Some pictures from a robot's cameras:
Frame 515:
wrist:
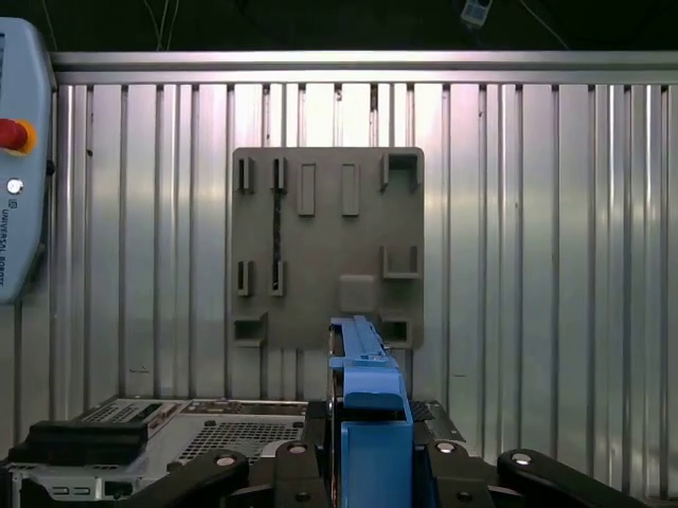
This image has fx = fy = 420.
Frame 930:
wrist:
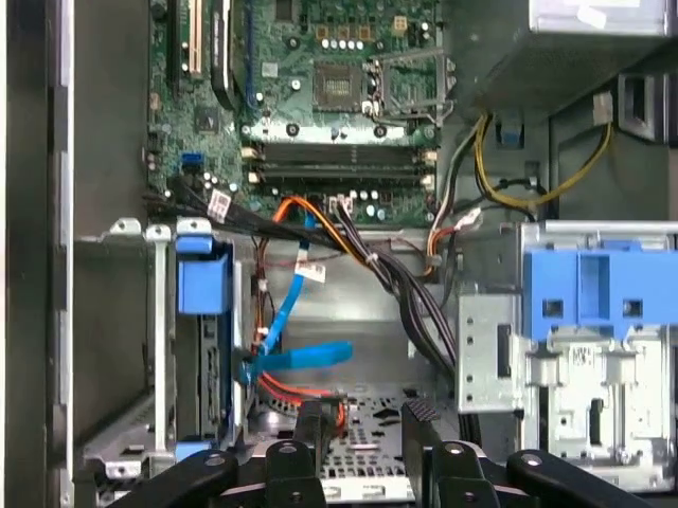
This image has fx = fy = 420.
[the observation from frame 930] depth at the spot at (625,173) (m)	0.274
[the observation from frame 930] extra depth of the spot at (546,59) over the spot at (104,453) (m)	0.042
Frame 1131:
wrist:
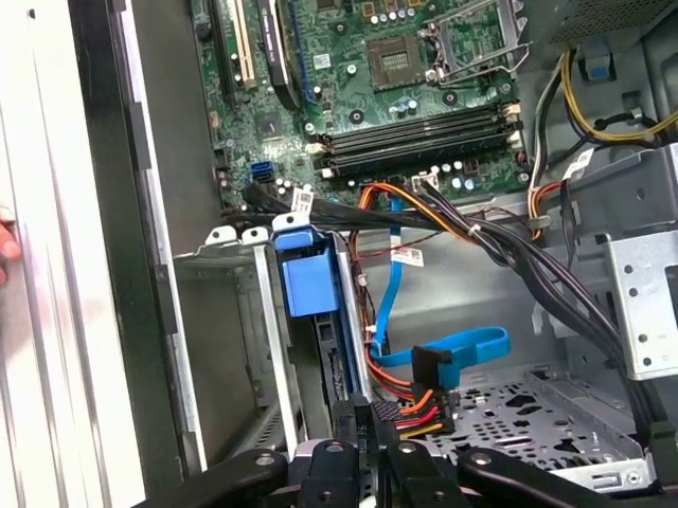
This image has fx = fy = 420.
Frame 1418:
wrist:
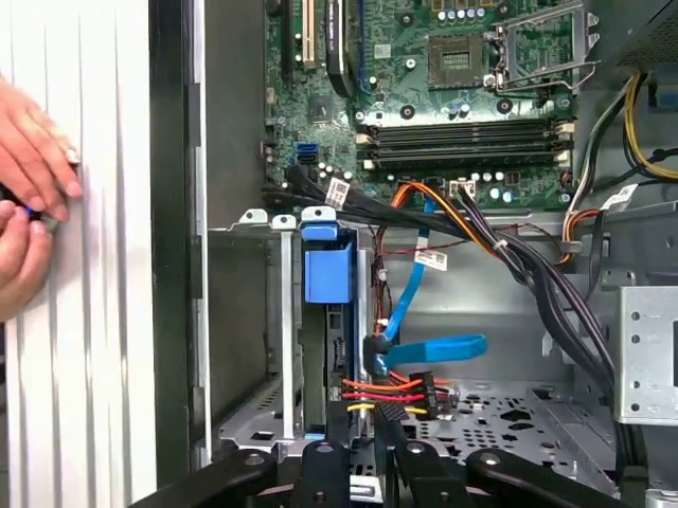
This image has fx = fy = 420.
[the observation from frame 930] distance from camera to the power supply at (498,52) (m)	0.262
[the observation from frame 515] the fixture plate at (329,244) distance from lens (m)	0.453
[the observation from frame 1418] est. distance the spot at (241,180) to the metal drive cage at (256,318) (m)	0.111
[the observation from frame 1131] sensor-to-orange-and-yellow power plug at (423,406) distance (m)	0.198
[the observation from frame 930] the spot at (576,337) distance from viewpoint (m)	0.222
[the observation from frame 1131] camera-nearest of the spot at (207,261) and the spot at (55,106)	spot at (207,261)
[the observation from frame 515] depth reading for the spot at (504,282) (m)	0.458
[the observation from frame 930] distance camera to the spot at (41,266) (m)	0.193
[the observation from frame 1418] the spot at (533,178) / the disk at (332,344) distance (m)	0.219
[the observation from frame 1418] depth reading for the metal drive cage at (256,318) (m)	0.340
